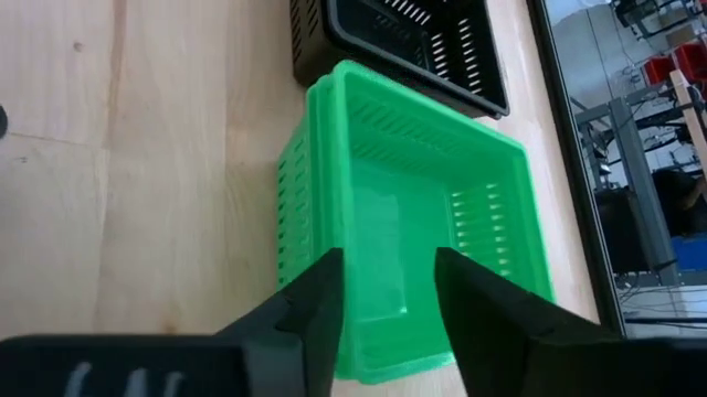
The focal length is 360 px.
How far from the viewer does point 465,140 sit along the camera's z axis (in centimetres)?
19.1

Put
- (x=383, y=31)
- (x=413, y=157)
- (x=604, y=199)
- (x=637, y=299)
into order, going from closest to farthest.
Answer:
1. (x=413, y=157)
2. (x=383, y=31)
3. (x=604, y=199)
4. (x=637, y=299)

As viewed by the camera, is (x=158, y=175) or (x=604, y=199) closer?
(x=158, y=175)

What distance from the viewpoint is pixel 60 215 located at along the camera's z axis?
0.126m

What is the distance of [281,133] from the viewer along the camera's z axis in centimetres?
19.3

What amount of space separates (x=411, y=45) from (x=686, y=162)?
2893 millimetres

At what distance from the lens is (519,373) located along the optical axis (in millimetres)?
61

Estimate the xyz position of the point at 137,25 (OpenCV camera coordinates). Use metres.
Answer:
(-0.095, -0.078, 0.159)

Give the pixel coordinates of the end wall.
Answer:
(386, 353)

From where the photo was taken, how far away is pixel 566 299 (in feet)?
1.188

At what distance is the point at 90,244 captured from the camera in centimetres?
12.9

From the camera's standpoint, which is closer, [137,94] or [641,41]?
[137,94]

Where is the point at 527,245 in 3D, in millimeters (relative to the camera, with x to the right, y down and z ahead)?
(104, 26, 208)

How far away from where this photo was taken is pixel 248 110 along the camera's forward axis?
184 millimetres

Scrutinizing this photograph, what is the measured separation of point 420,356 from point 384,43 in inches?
8.68

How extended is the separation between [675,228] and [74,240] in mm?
2592

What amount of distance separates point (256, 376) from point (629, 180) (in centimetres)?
243.4

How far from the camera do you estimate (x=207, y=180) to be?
0.162 metres
